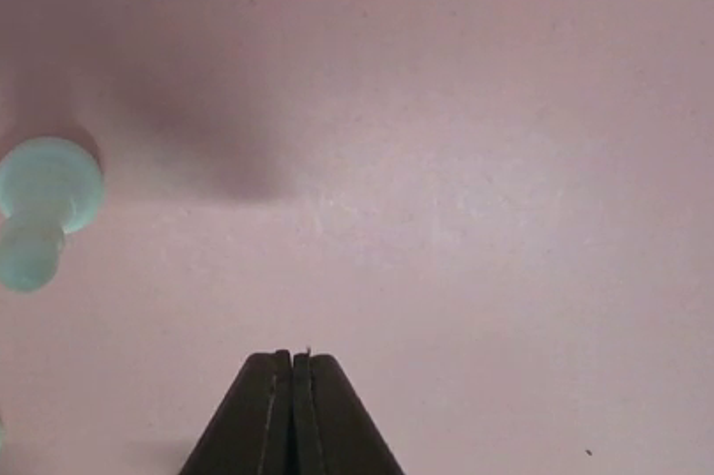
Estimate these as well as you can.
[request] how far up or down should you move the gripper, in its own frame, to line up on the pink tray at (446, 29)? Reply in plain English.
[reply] The gripper's vertical error to the pink tray at (446, 29), expressed in its own frame, is 0.044 m up.
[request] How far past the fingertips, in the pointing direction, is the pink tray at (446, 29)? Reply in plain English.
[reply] The axial distance from the jaws to the pink tray at (446, 29) is 0.029 m.
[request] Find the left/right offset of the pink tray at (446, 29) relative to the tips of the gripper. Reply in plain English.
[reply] Seen from the wrist camera, the pink tray at (446, 29) is offset from the fingertips by 0.023 m to the right.
